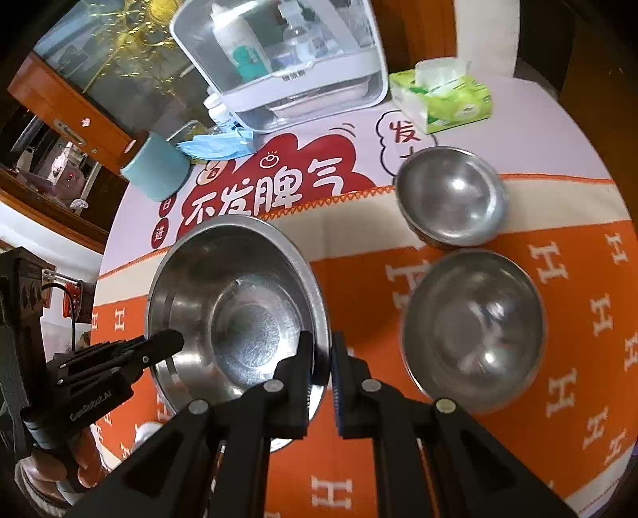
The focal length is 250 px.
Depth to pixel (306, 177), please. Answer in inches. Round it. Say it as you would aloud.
twelve inches
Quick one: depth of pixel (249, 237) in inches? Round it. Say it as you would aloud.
six inches
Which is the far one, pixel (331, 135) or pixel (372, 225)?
pixel (331, 135)
